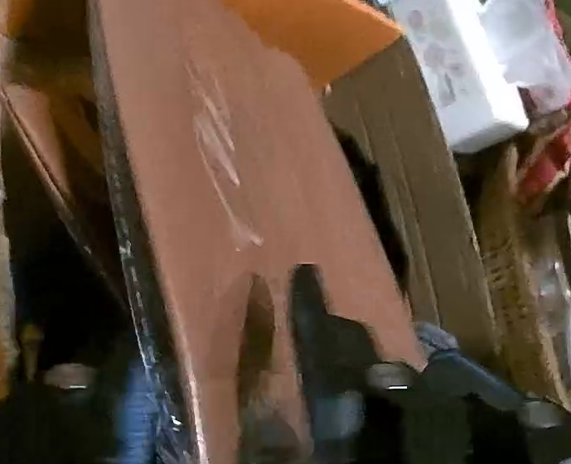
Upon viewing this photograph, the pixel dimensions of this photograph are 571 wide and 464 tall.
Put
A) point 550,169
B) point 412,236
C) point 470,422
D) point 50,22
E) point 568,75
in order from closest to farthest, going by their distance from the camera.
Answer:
point 470,422 < point 50,22 < point 412,236 < point 568,75 < point 550,169

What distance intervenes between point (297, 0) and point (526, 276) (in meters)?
0.31

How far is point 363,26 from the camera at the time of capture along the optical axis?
0.882 ft

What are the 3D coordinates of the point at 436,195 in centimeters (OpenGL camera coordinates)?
(8.7, 1.9, -28.6)

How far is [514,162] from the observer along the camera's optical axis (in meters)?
0.48

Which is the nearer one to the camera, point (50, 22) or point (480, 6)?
point (50, 22)

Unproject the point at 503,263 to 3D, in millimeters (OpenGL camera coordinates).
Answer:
(198, -33, -436)

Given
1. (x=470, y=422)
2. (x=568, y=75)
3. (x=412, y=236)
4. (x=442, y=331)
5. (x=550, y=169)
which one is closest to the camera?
(x=470, y=422)

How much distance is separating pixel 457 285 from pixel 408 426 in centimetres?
22.1

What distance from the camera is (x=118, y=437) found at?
73 mm

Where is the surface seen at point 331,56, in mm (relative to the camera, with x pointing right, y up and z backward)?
(29, 104, -292)

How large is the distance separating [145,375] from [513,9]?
49.7 centimetres

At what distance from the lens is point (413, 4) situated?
18.22 inches

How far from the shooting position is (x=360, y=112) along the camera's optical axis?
12.33 inches

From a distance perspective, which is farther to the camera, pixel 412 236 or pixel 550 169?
pixel 550 169

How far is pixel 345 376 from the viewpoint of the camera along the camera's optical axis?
0.09 m

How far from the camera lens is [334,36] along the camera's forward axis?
0.27m

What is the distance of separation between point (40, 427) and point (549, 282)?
466 millimetres

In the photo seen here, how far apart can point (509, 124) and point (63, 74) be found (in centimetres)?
40.8

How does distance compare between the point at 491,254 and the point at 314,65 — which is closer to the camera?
the point at 314,65

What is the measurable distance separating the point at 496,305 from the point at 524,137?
0.19 m

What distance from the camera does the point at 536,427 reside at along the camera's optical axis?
71mm

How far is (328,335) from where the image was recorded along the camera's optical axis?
0.329ft
